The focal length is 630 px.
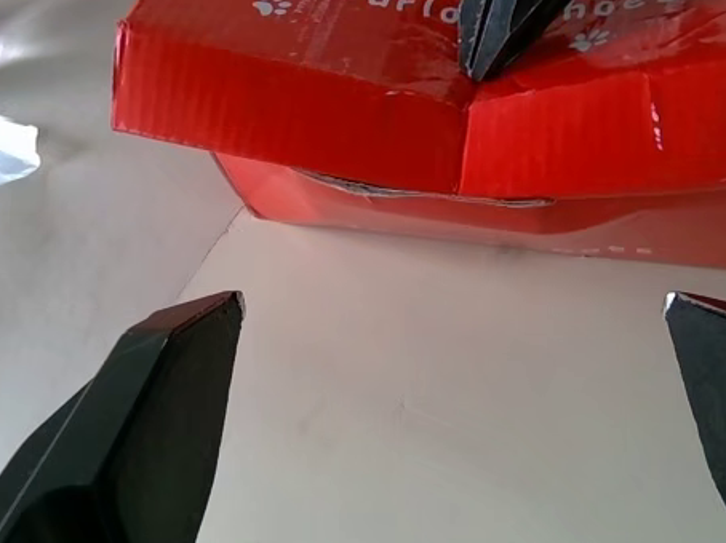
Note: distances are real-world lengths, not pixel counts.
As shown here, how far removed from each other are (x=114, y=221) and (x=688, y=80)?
0.199 meters

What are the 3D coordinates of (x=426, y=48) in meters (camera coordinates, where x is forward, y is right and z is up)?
(0.166, 0.017, 0.059)

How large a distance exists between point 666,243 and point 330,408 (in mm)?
116

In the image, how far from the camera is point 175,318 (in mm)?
83

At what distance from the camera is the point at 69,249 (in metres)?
0.241

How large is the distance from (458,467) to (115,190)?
16.4cm

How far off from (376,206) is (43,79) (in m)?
0.175

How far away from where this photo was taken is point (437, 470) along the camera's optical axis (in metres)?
0.187

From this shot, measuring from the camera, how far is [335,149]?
16.4 cm

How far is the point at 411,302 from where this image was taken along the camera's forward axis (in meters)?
0.213

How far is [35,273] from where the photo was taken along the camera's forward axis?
0.789 feet

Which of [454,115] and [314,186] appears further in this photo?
[314,186]

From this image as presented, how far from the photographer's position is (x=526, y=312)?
202 mm

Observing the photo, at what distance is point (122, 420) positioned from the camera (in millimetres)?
65

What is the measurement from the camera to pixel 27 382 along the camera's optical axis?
0.742 feet

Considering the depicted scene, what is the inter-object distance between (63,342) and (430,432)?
13.5cm

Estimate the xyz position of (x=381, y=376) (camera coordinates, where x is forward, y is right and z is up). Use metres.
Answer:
(0.205, 0.006, -0.034)

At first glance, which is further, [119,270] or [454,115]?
[119,270]

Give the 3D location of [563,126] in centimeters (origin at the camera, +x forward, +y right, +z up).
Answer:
(14.4, 4.7, 3.4)

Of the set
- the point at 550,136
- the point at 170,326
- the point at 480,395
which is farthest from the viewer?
the point at 480,395

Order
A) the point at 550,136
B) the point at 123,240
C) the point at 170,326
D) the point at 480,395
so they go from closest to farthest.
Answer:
the point at 170,326 → the point at 550,136 → the point at 480,395 → the point at 123,240

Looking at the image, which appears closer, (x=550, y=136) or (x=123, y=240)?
(x=550, y=136)

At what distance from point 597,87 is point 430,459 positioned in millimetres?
116
